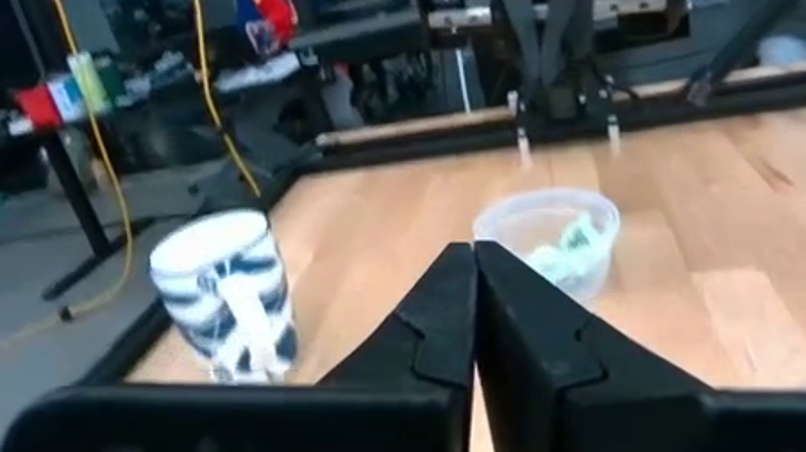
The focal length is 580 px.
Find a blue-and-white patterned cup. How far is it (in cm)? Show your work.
Position in the image: (213, 261)
Endpoints: (175, 322), (286, 282)
Span in pixels = √((286 − 175)² + (322 − 282)²) = 118 px
Physical span ≈ 7.6 cm
Depth = focal length × physical span / span in pixels = 580 × 7.6 / 118 = 37.4 cm
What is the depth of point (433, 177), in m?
0.704
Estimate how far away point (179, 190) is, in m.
3.432
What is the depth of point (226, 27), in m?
2.324
